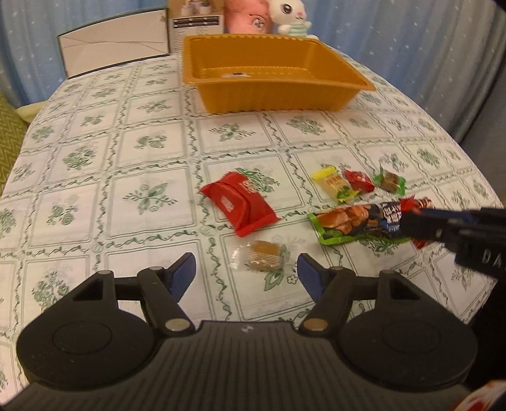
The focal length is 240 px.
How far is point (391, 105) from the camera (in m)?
0.386
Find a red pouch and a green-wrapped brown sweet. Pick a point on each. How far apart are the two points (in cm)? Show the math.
Red pouch: at (242, 205), depth: about 18.1 cm
Green-wrapped brown sweet: at (389, 183), depth: about 22.8 cm
Gap across the image: about 16.3 cm
Depth gap = 22.8 - 18.1 = 4.7 cm
Straight-line distance = sqrt(gap across the image^2 + depth gap^2) = sqrt(16.3^2 + 4.7^2) = 17.0 cm
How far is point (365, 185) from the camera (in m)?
0.217
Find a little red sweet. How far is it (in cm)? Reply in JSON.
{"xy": [357, 182], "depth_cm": 21.8}
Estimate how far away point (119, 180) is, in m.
0.217
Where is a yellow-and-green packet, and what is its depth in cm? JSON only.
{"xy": [335, 187], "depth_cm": 21.6}
